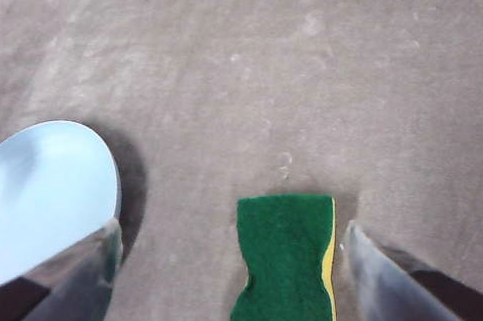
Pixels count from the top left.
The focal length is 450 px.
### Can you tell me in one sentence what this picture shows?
A green and yellow sponge and part of a pale blue dish rest on a greyish-brown surface, with gripper fingers at the lower edges.

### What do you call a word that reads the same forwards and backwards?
A palindrome

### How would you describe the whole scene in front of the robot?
The view looks down on a greyish-brown surface with a few pale marks on it. A pale blue dish is partly visible at the left, and a green sponge with a yellow edge lies near the bottom between two gripper fingers.

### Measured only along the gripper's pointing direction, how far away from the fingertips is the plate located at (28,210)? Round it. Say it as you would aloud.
ten inches

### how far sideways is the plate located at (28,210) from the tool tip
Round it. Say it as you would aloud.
eight inches to the left

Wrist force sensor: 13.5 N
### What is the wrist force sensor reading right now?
13.5 N

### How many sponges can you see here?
One

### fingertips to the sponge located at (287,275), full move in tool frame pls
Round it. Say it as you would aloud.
one inch to the right; four inches down; five inches forward

